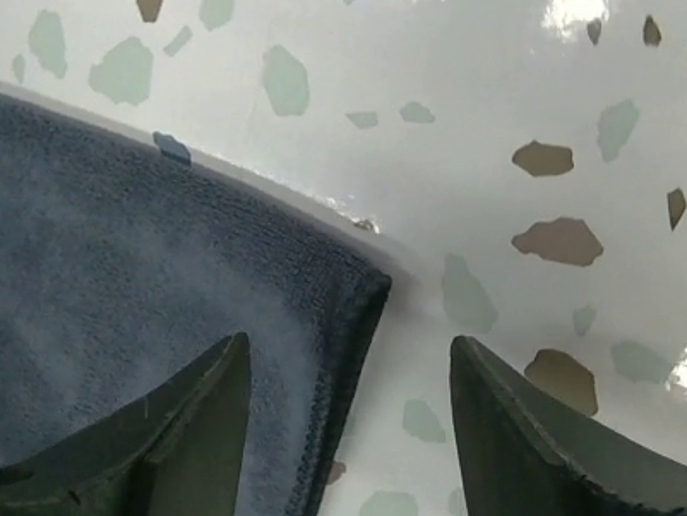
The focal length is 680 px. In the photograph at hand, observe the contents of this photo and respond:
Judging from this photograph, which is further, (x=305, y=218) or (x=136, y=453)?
(x=305, y=218)

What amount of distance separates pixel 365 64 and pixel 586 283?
0.08 meters

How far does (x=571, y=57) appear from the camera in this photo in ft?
0.50

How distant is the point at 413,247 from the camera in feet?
0.59

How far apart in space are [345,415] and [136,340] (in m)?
0.07

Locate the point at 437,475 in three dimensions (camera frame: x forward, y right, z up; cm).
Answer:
(19.4, 2.7, -6.3)

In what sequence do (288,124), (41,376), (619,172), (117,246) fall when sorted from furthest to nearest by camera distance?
(41,376) > (117,246) > (288,124) > (619,172)

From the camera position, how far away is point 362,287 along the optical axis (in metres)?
0.18

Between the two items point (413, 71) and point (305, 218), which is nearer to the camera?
point (413, 71)

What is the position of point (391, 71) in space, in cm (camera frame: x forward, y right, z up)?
(16.8, 1.2, 4.6)

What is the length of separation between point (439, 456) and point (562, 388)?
0.138ft

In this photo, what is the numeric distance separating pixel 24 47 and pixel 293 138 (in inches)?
3.72

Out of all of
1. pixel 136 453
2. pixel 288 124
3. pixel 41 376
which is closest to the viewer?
pixel 136 453

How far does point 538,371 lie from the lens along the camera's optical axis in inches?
6.87

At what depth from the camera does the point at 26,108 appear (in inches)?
8.31

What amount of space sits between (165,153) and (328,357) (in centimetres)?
7.7

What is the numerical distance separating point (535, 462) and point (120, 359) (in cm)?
17.2

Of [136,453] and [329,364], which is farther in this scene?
[329,364]

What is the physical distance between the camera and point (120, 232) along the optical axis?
0.21 meters

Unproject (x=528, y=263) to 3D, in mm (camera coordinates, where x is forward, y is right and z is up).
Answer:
(168, 46, -1)

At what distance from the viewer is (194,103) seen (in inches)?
7.56

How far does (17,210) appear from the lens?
22.0 centimetres

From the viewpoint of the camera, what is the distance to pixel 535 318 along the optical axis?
0.17 meters
